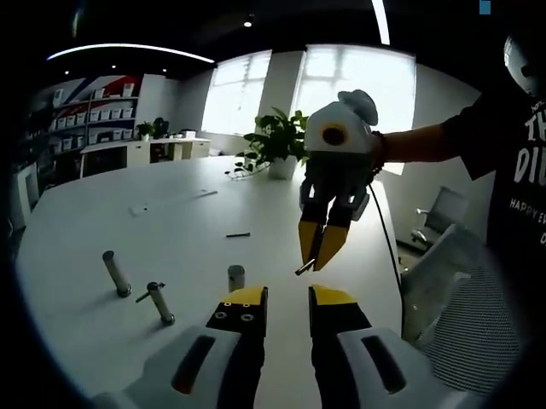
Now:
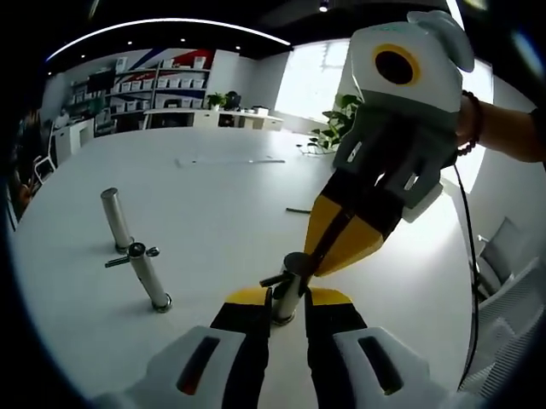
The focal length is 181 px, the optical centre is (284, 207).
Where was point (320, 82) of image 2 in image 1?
[243, 97]
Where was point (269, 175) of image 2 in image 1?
[207, 208]
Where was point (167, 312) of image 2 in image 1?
[173, 324]
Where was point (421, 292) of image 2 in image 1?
[343, 273]
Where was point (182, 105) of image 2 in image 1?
[113, 138]
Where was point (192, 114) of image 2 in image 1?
[125, 148]
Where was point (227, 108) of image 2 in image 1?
[156, 136]
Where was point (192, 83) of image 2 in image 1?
[122, 112]
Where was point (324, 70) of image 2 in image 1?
[246, 84]
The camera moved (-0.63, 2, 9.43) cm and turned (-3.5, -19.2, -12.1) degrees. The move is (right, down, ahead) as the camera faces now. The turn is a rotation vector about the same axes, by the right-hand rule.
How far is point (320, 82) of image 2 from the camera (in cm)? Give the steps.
Same point in image 1: (243, 97)
Lens distortion: too large to triangulate
Depth by eye ≈ 286.1 cm
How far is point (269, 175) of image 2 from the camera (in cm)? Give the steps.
Same point in image 1: (207, 208)
Lens distortion: too large to triangulate
Depth by eye ≈ 39.4 cm
